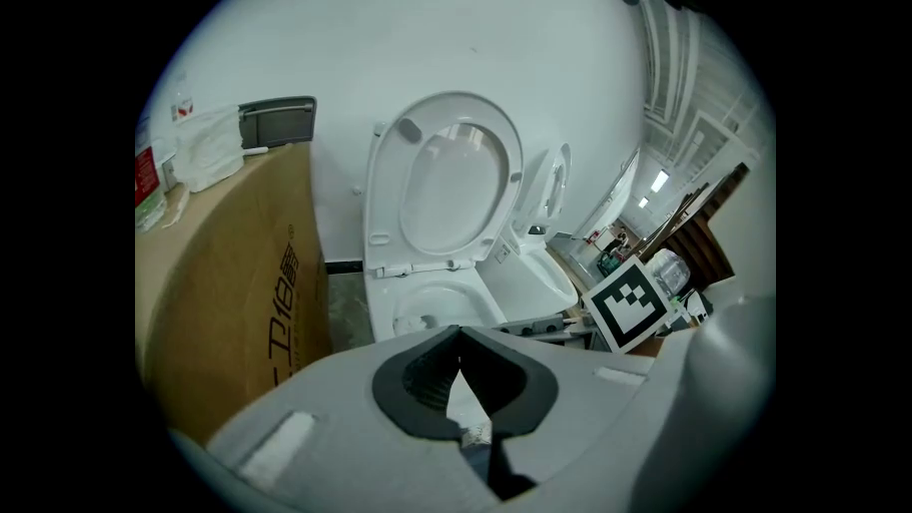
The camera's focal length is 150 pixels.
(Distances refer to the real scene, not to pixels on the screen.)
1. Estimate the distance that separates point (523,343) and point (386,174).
about 263 mm
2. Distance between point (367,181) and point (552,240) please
about 2121 mm
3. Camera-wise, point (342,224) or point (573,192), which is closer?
point (342,224)
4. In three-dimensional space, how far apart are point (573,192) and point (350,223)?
about 1762 mm
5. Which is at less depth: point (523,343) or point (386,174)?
point (523,343)
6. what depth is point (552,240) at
about 1804 mm
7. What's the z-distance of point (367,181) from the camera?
about 201 mm
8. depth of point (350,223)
about 533 mm
